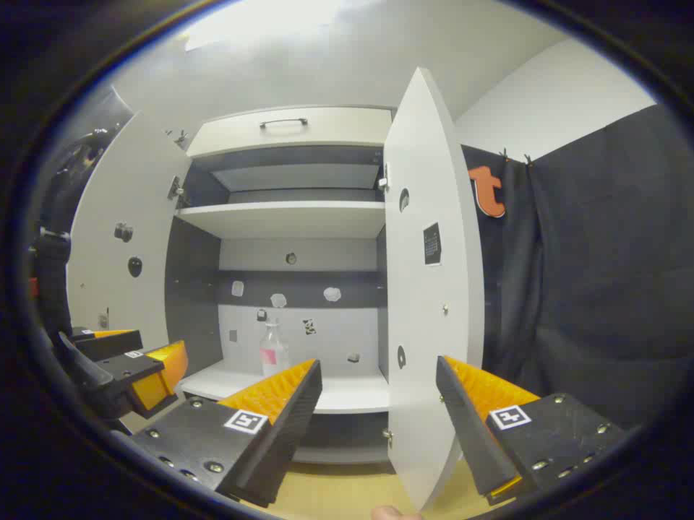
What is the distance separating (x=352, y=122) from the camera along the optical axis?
19.77 inches

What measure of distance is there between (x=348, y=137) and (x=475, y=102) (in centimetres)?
188.7

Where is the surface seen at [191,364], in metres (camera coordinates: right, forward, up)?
(-0.431, 0.458, -0.308)

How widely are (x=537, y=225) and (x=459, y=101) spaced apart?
160.6 cm

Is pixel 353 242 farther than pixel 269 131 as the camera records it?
Yes

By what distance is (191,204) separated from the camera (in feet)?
1.671

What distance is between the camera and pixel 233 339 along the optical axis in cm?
62.4

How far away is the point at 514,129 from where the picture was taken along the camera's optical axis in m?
0.967

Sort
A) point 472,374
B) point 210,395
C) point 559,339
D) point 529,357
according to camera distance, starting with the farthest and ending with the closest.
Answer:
1. point 529,357
2. point 559,339
3. point 210,395
4. point 472,374

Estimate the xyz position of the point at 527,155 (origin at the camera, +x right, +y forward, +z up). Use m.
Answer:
(0.975, 0.868, 0.683)

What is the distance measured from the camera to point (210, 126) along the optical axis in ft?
1.571

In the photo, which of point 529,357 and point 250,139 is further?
point 529,357

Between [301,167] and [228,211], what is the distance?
25.4cm

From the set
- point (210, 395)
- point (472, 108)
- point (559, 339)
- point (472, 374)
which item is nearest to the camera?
point (472, 374)

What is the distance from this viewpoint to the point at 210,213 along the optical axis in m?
0.452

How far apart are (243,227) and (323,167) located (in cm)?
28.5

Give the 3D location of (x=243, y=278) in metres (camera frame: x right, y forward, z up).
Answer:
(-0.320, 0.658, -0.061)

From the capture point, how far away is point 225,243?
65.3cm

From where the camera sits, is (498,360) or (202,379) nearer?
(202,379)

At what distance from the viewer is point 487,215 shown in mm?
806

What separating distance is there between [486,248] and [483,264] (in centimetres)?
7.5

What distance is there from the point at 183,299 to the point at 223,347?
236 millimetres

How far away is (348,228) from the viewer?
0.638 metres
